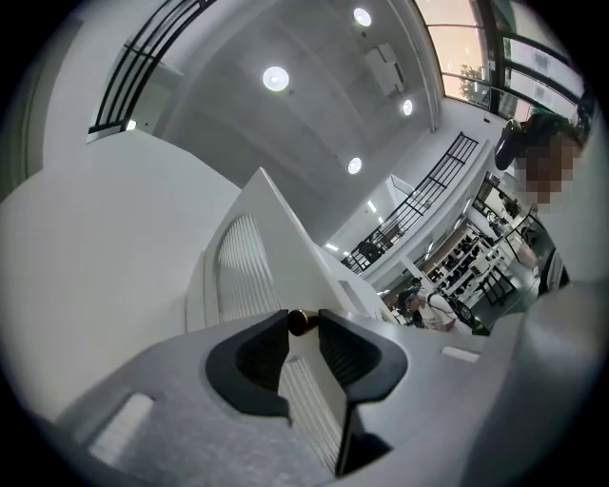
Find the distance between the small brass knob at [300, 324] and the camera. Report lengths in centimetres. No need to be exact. about 10 cm
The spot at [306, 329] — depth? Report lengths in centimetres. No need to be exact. about 10 cm
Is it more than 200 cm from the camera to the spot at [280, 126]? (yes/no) yes
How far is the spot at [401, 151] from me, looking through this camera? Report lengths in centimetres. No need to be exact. about 446 cm
